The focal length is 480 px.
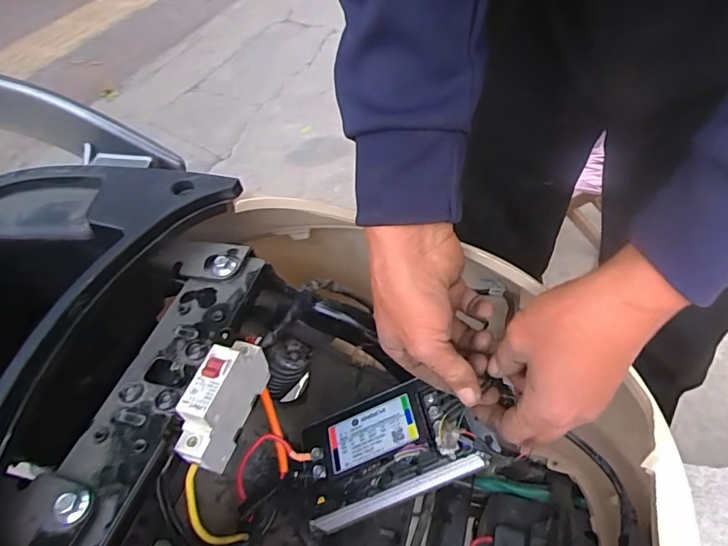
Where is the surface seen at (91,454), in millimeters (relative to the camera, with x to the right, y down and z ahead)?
(-151, 101, 283)

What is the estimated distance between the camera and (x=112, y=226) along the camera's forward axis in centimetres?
32.6

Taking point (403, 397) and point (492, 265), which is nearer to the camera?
point (492, 265)

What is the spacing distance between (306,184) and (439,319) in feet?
4.229

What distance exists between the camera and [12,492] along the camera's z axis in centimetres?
26.8

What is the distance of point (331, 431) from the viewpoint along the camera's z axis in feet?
1.369

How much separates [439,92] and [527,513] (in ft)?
1.474

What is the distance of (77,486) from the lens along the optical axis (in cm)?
26.6

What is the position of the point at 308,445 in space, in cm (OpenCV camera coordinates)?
(-4.8, 15.2, 43.1)

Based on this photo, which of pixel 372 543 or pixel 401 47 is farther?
pixel 372 543

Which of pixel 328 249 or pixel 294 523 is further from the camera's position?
pixel 328 249

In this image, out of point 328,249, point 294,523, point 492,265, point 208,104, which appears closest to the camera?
point 492,265

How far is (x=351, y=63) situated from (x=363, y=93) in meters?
0.020

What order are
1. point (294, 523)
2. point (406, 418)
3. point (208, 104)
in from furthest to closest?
point (208, 104)
point (294, 523)
point (406, 418)

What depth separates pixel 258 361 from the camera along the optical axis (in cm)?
33.8

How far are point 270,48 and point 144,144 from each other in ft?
6.585

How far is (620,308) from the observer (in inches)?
9.58

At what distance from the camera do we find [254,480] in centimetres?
43.0

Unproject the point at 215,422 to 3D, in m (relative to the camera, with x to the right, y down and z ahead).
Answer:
(-0.088, 0.090, 0.298)

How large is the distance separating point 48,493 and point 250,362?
121 mm

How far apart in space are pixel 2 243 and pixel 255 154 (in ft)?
4.501

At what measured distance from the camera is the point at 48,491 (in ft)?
0.876

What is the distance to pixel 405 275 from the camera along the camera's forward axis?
294mm
